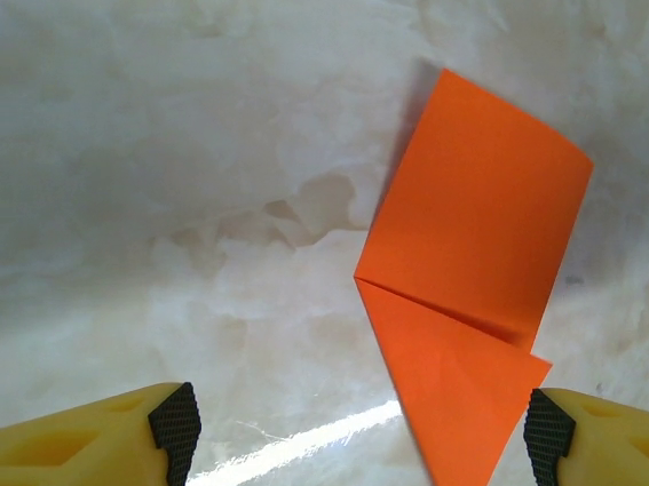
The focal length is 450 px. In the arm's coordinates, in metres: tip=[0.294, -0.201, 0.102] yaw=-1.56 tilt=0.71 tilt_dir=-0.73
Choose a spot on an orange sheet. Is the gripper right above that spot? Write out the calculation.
Orange sheet: pixel (461, 257)
Going straight down, the gripper lands at: (245, 343)
Error right in the picture ~ 0.102 m
Error up in the picture ~ 0.034 m
Picture right, in the arm's axes = (cos(yaw), sin(yaw)) = (cos(-1.56), sin(-1.56)) = (0.011, -1.000)
Picture up, in the arm's axes = (-sin(yaw), cos(yaw)) = (1.000, 0.011)
Move = error right * picture right + error up * picture up = 0.102 * (0.011, -1.000) + 0.034 * (1.000, 0.011) = (0.035, -0.102) m
Goal = tip + move = (0.294, -0.201) + (0.035, -0.102) = (0.329, -0.303) m
Distance to move = sqrt(0.035**2 + (-0.102)**2) = 0.108 m
Lined up (within 0.02 m)? 0.108 >= 0.02, so no
